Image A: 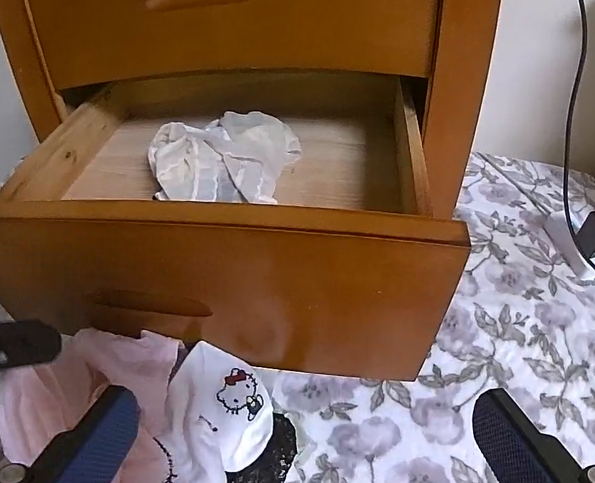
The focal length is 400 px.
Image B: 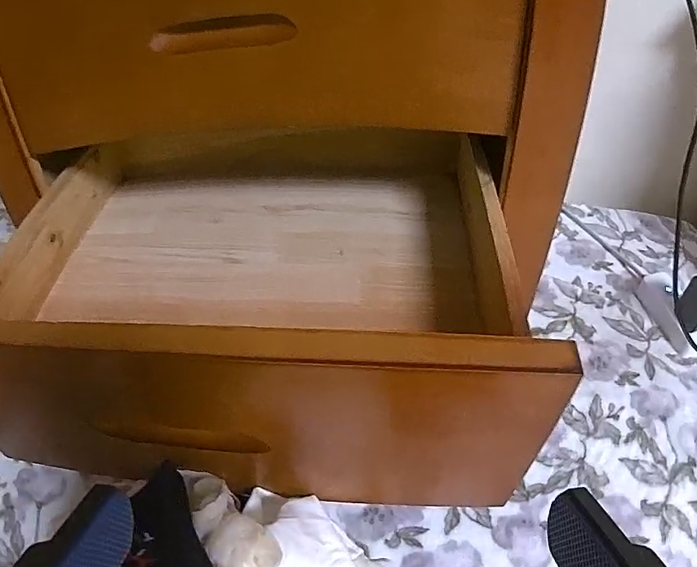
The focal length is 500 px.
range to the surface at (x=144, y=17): 28 cm.
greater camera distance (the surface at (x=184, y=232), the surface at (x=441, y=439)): The surface at (x=184, y=232).
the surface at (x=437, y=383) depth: 20 cm.
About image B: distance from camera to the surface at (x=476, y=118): 32 cm.
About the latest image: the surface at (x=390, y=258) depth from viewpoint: 38 cm.
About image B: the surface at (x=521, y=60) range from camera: 28 cm.
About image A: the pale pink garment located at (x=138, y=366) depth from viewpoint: 25 cm.
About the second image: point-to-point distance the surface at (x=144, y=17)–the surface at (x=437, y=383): 29 cm.
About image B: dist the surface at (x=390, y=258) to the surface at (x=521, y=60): 18 cm.
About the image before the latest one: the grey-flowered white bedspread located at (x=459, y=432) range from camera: 36 cm.
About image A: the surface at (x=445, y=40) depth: 28 cm.
